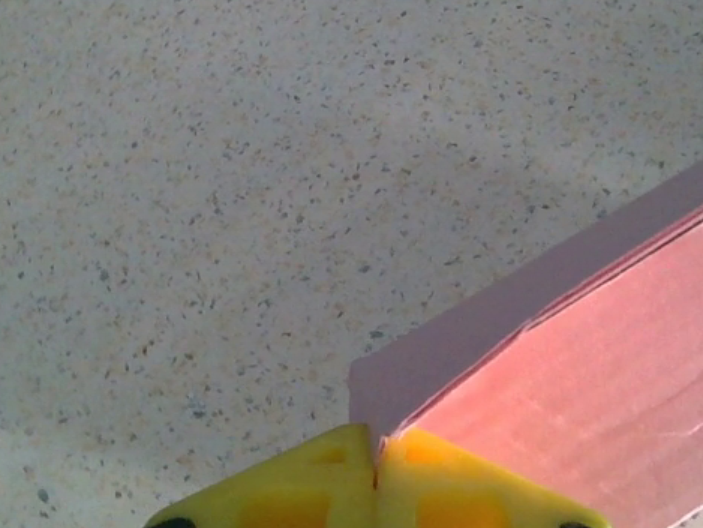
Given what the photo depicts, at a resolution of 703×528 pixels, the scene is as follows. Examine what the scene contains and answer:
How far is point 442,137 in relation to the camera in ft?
0.795

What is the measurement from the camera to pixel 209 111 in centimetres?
26.7

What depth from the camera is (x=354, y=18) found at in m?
0.272

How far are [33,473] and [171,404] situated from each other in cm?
5.8

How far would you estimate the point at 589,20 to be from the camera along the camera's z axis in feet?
0.820

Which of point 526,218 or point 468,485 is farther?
point 526,218

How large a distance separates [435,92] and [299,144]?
64 millimetres

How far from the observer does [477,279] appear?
21.9cm

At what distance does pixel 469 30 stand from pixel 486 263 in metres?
0.112

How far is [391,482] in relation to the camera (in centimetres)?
7.2

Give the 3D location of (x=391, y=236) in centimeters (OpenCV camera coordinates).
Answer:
(1.6, -1.1, 23.1)

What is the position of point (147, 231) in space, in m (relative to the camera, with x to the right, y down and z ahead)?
(-0.087, -0.014, 0.250)

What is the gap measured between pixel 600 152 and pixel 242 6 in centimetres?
18.4

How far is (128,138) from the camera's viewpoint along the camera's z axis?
0.882ft

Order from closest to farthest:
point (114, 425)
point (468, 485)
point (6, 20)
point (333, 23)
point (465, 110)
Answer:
point (468, 485) < point (114, 425) < point (465, 110) < point (333, 23) < point (6, 20)

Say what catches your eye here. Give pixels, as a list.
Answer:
- box (669, 365)

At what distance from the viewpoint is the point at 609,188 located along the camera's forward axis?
0.223 meters

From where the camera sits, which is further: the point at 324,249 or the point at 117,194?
the point at 117,194
